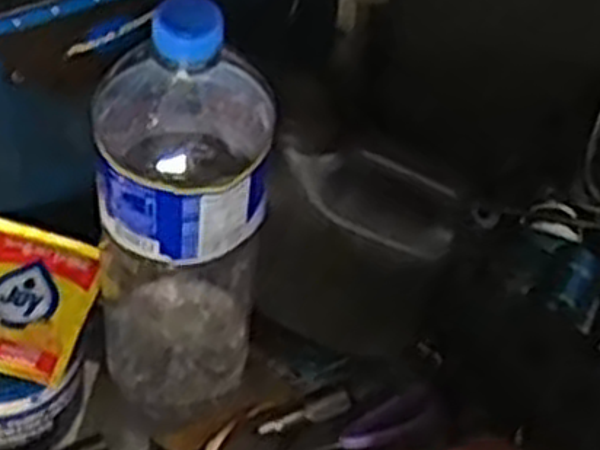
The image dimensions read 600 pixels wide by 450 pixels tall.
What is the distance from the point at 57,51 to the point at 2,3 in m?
0.055

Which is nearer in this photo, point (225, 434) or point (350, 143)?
point (350, 143)

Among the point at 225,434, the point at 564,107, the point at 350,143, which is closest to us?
the point at 350,143

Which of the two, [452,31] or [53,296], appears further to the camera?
[452,31]

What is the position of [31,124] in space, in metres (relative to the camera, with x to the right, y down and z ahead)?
(-0.152, -0.057, 0.594)

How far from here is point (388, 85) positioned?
646mm

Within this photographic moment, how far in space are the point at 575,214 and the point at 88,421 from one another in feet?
1.155

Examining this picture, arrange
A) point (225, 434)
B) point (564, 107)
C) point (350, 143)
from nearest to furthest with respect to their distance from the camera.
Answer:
point (350, 143), point (225, 434), point (564, 107)

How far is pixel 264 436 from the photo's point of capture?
2.217ft

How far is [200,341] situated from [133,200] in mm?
225

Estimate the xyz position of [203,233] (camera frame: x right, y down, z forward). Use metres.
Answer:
(-0.047, 0.004, 0.515)

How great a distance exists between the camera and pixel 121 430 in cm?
67.7

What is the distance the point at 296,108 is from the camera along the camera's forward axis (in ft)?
1.842

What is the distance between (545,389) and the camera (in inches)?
25.89

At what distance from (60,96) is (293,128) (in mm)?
132

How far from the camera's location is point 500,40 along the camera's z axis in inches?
27.60

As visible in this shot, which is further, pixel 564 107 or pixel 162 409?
pixel 564 107

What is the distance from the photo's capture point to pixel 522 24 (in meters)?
0.700

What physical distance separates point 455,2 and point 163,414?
31.6 cm

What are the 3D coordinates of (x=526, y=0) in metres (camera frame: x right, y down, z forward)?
(0.144, -0.143, 0.689)

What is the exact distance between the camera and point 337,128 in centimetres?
56.8

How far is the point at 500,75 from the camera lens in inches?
28.03

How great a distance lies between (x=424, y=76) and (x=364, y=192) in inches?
5.89
